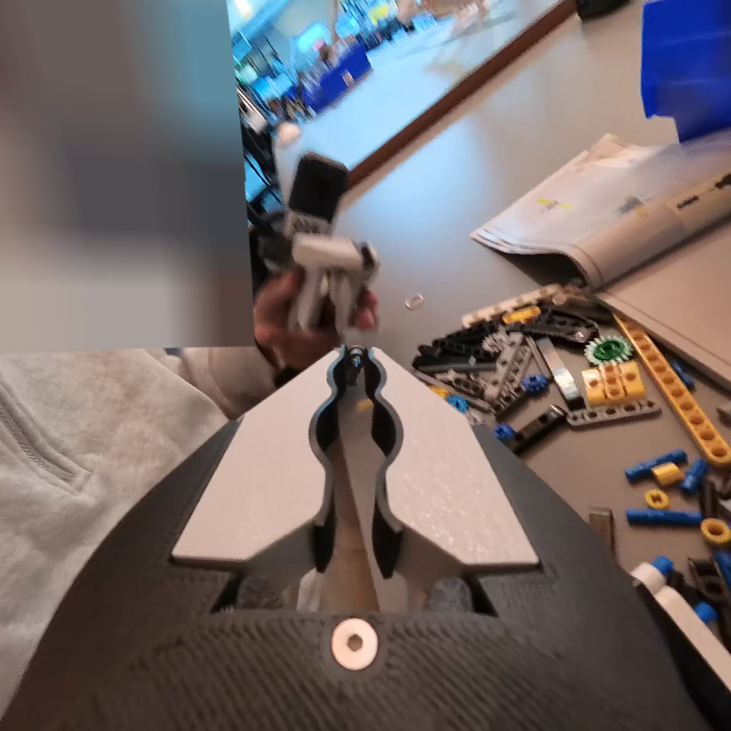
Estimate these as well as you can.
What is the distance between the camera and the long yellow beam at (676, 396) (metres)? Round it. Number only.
0.18
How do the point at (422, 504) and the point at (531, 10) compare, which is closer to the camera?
point at (422, 504)
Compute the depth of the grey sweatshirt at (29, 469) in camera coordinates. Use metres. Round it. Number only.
0.19
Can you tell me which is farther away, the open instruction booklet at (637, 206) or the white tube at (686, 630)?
open instruction booklet
